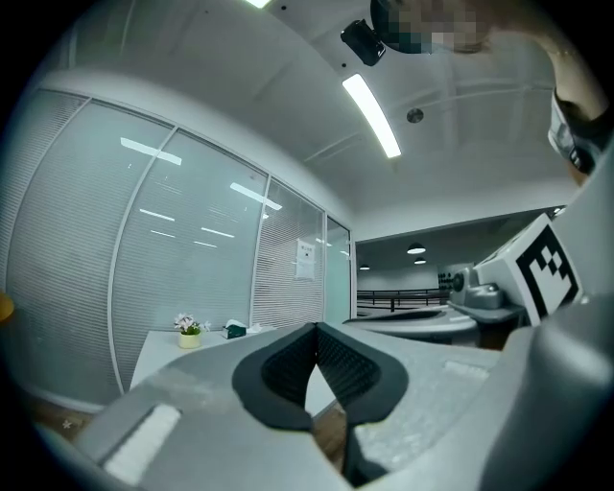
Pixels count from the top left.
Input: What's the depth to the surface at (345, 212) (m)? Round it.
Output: approx. 2.8 m
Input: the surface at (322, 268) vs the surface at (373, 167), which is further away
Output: the surface at (373, 167)
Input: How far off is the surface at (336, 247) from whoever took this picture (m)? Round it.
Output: approx. 2.4 m
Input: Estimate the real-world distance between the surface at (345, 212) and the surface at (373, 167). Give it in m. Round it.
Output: approx. 1.1 m
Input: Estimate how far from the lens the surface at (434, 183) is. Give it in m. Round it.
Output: approx. 2.0 m
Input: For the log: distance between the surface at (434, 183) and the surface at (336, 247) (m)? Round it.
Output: approx. 2.2 m
